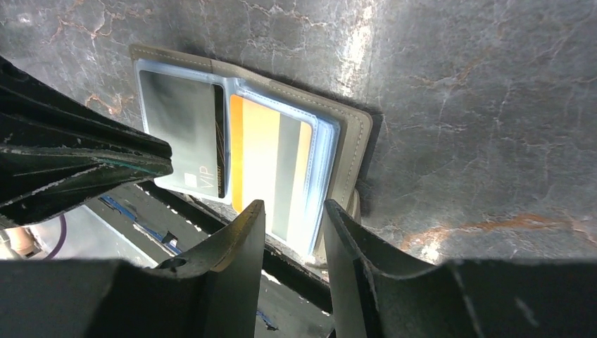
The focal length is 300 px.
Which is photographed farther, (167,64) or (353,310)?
(167,64)

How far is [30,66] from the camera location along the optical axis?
34.1 cm

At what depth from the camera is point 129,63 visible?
0.232 metres

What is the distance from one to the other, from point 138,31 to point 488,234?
0.244 m

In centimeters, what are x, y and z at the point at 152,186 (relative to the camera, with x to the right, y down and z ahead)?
(-14.8, 1.6, 31.1)

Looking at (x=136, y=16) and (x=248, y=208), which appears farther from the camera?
(x=136, y=16)

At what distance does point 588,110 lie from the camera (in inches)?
3.93

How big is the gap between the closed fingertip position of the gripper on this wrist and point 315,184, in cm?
2.0

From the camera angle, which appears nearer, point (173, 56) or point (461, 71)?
point (461, 71)

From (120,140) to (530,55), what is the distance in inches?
7.34

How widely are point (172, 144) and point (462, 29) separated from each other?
0.178 meters

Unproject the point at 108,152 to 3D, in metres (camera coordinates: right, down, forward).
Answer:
(-0.096, -0.009, 0.155)

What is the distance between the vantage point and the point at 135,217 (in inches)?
14.07

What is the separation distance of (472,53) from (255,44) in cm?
10.2

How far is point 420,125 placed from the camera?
132 millimetres

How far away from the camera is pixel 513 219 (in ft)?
0.418

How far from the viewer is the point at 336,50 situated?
138mm

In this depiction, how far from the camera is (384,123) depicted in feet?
0.461

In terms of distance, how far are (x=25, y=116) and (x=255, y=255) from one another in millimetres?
120

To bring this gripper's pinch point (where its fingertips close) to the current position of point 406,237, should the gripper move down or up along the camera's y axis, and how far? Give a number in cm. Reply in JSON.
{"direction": "down", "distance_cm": 1.9}

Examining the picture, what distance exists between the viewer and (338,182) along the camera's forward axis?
164 mm

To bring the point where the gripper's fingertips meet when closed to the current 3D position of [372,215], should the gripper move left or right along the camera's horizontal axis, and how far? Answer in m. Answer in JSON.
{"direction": "right", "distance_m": 0.043}

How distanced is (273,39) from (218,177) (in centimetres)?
10.1

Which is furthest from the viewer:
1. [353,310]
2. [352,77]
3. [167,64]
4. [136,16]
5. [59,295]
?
[136,16]

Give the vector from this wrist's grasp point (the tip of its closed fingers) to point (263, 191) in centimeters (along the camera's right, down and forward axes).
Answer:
(-1.9, -0.4, 3.8)

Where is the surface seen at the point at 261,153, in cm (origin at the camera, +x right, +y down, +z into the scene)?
(-2.0, -1.0, 17.4)

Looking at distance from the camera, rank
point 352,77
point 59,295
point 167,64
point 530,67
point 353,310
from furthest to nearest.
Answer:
point 167,64 → point 352,77 → point 530,67 → point 353,310 → point 59,295
